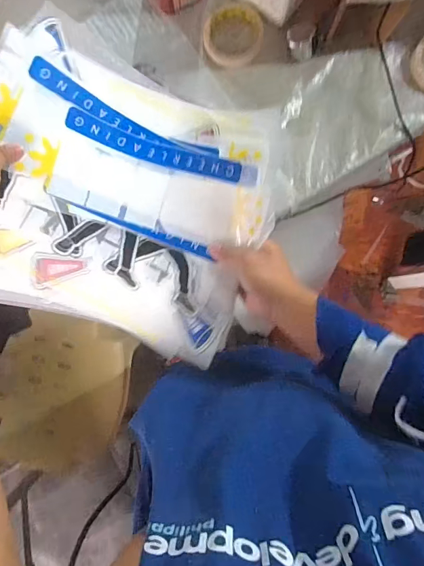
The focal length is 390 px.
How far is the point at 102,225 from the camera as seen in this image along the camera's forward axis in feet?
1.776

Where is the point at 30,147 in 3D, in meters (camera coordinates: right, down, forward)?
(-0.225, -0.168, 0.460)

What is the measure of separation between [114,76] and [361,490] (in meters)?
0.524

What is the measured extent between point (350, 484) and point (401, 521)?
0.141 feet

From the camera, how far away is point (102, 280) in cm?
55.2

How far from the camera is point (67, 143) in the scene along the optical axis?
1.602ft

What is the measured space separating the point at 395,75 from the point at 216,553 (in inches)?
27.28

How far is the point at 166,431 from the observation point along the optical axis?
1.243ft

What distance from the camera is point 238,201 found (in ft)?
1.614

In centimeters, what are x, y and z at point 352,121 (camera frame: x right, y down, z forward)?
(21.8, -25.5, 63.5)

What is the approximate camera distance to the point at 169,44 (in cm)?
63.5

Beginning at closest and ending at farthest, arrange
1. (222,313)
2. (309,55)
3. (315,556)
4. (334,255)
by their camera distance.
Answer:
(315,556), (222,313), (309,55), (334,255)

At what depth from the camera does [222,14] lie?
0.637 metres

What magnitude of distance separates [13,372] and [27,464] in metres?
0.223

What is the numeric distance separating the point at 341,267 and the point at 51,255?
1.123 meters

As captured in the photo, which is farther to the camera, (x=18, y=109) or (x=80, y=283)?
(x=80, y=283)

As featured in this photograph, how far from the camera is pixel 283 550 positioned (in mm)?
224

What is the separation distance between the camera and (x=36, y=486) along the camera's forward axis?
1.369m

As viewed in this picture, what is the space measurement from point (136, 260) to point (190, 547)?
15.40 inches

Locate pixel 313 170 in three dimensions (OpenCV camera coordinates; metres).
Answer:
(0.157, -0.178, 0.628)

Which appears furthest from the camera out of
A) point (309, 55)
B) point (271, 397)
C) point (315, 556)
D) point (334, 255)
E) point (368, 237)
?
point (368, 237)

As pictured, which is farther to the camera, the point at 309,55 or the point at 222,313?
the point at 309,55

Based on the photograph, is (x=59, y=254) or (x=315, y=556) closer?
(x=315, y=556)
